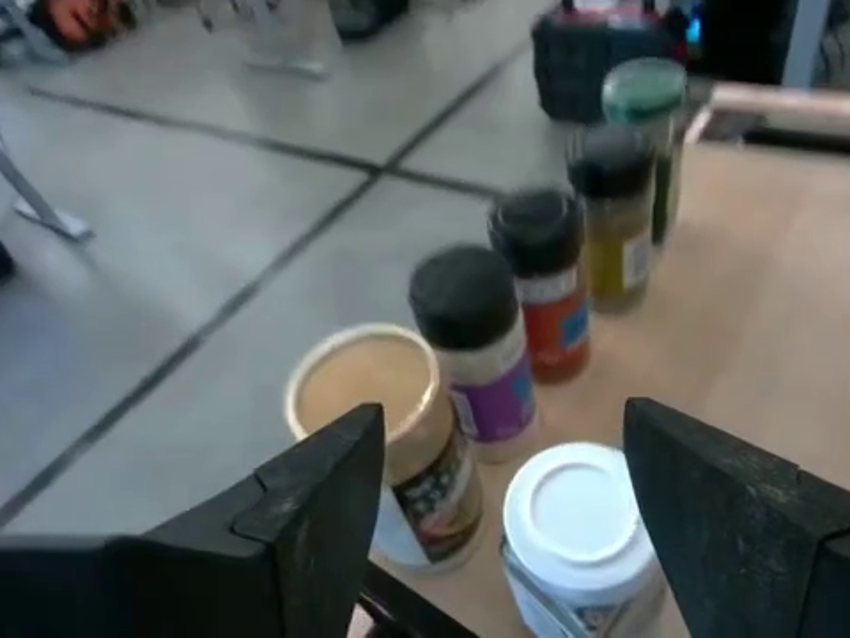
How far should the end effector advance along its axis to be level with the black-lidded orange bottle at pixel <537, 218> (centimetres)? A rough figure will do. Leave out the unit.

17

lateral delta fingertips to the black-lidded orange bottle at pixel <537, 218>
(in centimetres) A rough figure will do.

right: 3

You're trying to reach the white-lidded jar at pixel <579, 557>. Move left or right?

right

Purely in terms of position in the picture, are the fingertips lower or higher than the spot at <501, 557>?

higher

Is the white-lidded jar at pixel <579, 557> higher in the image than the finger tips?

no

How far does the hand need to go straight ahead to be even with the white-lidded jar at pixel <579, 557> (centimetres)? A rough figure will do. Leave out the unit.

3

